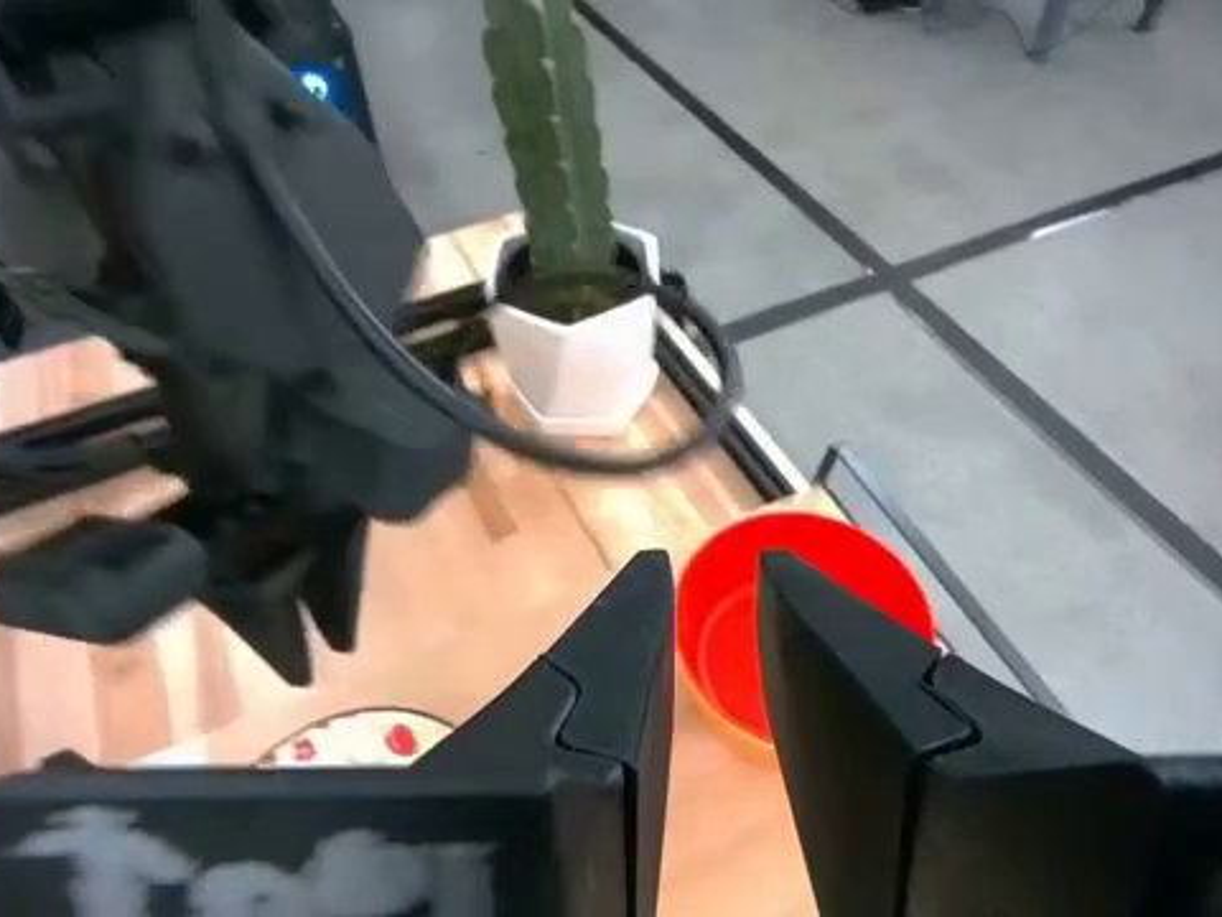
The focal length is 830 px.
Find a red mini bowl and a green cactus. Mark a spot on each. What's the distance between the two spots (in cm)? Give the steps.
Red mini bowl: at (716, 638), depth ≈ 41.2 cm
Green cactus: at (535, 49), depth ≈ 50.2 cm
Difference across the image ≈ 35.2 cm
Depth difference = 50.2 - 41.2 = 9.0 cm
Total distance = √(difference across the image² + depth difference²) = √(35.2² + 9.0²) = 36.3 cm
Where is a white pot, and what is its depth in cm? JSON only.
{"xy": [581, 365], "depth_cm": 63.5}
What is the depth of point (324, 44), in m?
2.08
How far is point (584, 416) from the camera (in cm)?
68.4
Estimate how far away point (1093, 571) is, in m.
1.67
